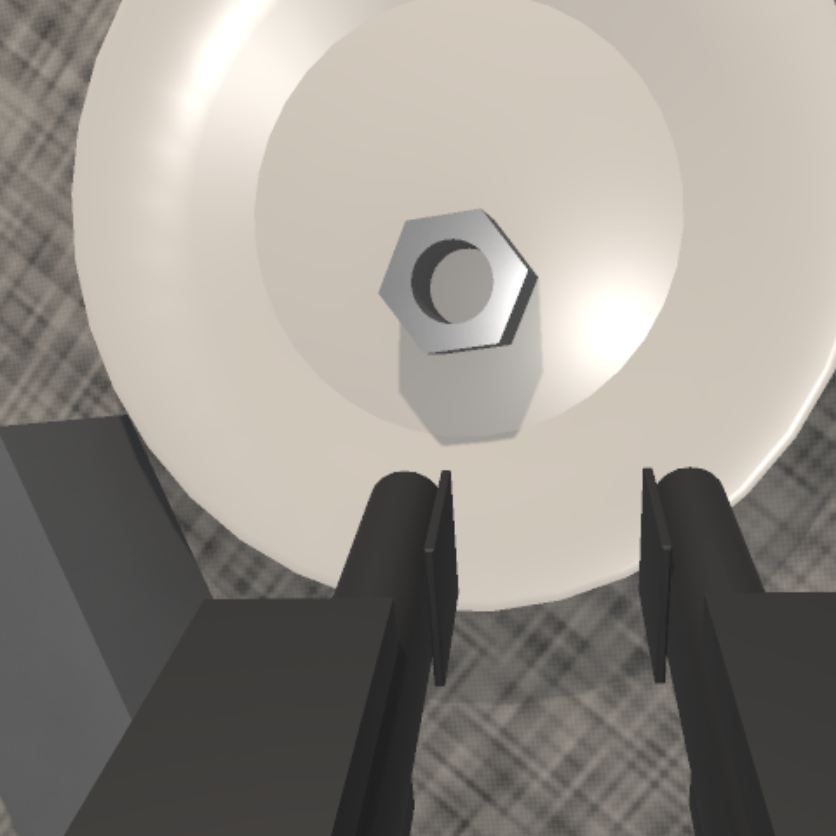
Please estimate the fingertips' distance from the block @ (44, 596). Give it in centimetres. -> My estimate: 16.6 centimeters.
Please estimate the fingertips' distance from the plate @ (594, 171). Give it in centimetres. -> My estimate: 14.9 centimeters.
Please estimate the fingertips' distance from the nut @ (420, 267). Give it in centimetres. -> My estimate: 13.2 centimeters.
Please estimate the fingertips' distance from point (347, 526). Give it in centimetres. -> My estimate: 13.5 centimeters.
Please estimate the fingertips' distance from point (352, 145). Give it in centimetres. -> My estimate: 17.4 centimeters.
Please estimate the fingertips' distance from point (6, 516). Give it in centimetres. -> My estimate: 17.2 centimeters.
